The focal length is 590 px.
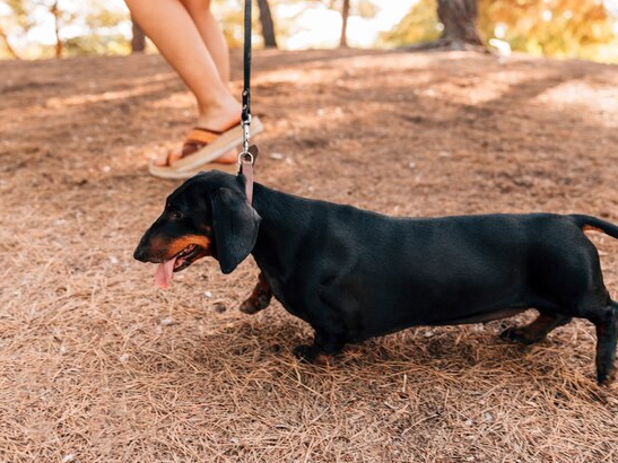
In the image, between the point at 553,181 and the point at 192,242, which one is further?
the point at 553,181

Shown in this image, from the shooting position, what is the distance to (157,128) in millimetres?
5675

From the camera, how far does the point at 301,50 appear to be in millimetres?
9765

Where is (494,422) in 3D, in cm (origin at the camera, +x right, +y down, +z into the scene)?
(78, 80, 250)

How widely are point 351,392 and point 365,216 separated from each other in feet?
2.62

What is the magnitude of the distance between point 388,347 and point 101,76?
20.7ft

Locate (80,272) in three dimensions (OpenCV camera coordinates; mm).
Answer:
(-1356, 245, 3485)

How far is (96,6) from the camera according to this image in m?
22.3

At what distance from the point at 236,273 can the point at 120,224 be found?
40.9 inches

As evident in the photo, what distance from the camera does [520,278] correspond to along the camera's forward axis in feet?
8.78

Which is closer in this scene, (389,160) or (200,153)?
(200,153)

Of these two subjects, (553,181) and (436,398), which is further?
(553,181)

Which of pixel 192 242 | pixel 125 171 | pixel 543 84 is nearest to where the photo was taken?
pixel 192 242

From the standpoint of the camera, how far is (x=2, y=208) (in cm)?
417

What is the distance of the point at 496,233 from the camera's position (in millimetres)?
2658

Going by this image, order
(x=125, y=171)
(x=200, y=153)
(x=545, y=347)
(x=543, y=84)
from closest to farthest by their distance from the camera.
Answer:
(x=545, y=347) → (x=200, y=153) → (x=125, y=171) → (x=543, y=84)

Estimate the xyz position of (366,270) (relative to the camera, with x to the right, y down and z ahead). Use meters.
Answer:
(0.25, 0.17, 2.60)

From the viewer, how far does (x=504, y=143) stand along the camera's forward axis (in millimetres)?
5492

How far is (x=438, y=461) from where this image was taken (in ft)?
7.59

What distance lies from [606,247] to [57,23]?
2290 cm

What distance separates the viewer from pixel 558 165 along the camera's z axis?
508 centimetres

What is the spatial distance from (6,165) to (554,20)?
14436 millimetres

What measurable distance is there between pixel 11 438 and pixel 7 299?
1.10 meters
